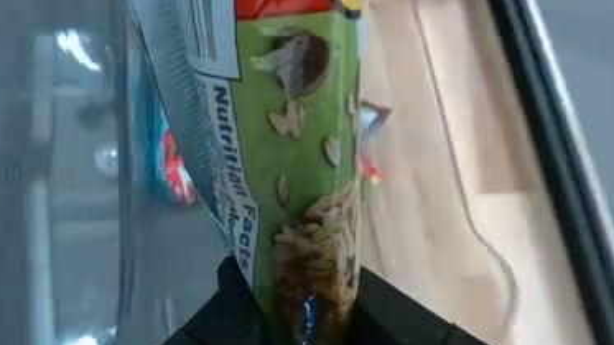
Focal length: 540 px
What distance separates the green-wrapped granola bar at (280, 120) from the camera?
around 7.5 cm

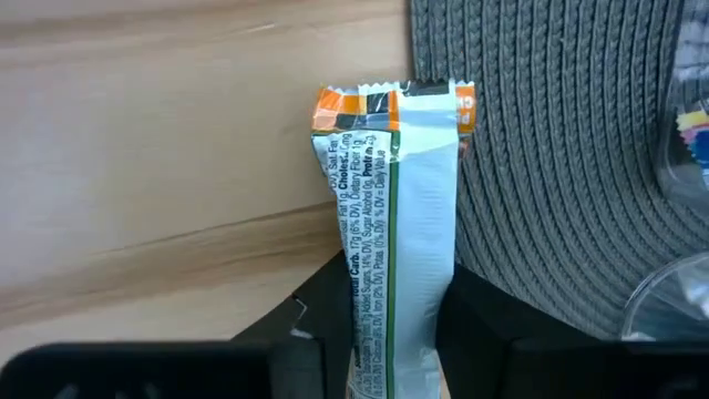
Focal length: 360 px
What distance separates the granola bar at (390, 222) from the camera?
around 8.2 cm

